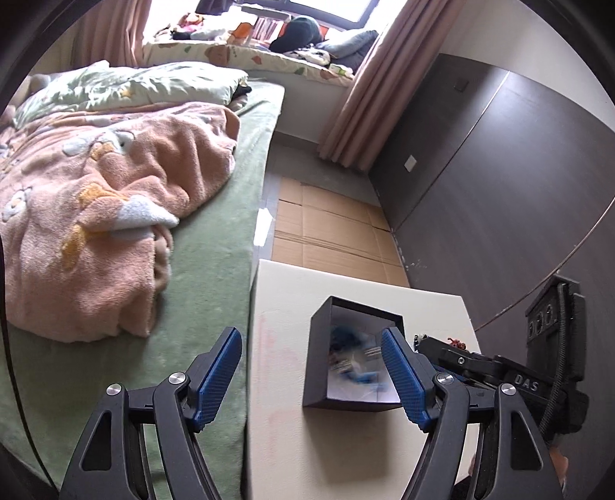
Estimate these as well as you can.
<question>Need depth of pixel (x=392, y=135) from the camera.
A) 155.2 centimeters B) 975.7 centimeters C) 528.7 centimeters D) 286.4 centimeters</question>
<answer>A</answer>
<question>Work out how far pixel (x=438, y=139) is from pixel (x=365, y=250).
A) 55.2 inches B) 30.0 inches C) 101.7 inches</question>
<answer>B</answer>
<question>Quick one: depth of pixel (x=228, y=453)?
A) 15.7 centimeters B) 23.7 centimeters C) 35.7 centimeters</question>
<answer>A</answer>
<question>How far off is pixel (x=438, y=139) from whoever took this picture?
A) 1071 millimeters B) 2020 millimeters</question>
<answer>A</answer>
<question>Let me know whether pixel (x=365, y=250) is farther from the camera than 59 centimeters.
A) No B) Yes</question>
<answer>B</answer>
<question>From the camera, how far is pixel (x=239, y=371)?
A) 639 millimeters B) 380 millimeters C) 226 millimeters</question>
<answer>C</answer>
